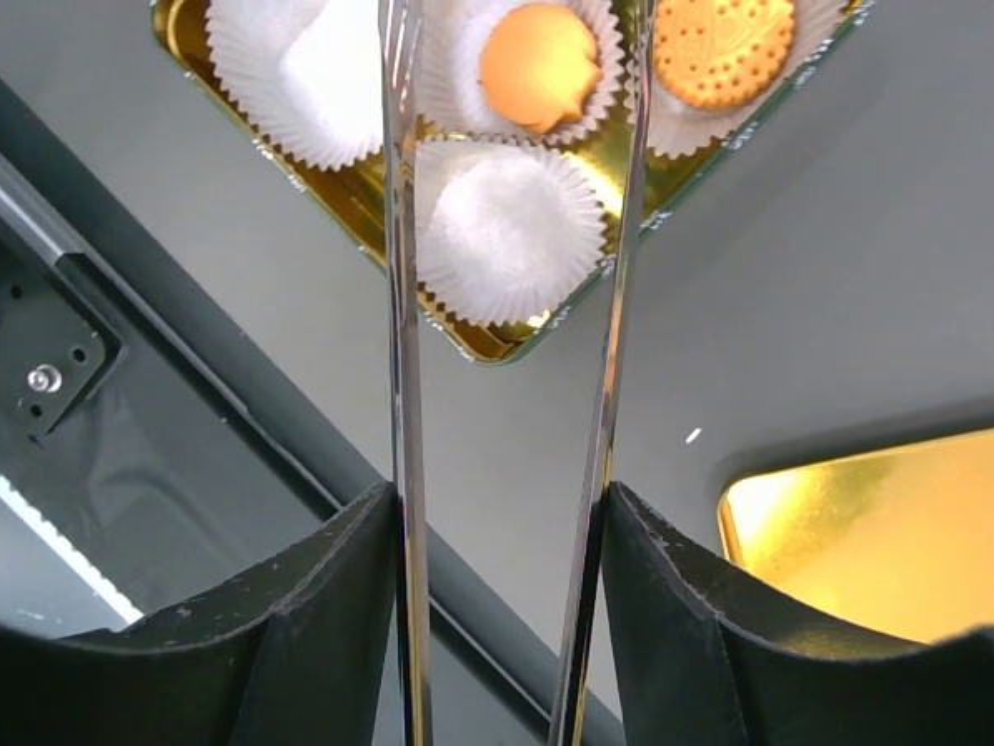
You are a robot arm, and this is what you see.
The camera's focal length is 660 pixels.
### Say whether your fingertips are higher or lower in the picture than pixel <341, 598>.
In the picture, the fingertips appear higher than pixel <341, 598>.

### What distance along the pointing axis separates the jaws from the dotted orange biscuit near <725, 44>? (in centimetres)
Roughly 15.3 centimetres ahead of the tips.

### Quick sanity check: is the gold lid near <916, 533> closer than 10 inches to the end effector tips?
yes

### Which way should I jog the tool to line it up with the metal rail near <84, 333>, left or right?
Easy: left.

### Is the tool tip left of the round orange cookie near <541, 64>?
yes

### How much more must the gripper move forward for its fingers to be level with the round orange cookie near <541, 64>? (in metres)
Roughly 0.151 metres.

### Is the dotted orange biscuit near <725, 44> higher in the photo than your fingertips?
Yes.

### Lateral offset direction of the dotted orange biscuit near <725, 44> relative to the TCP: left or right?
Right!

